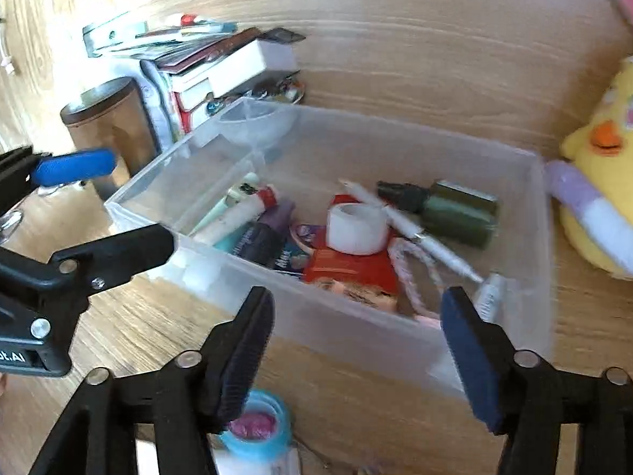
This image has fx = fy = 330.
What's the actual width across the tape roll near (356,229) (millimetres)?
40 millimetres
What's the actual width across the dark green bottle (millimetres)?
38 millimetres
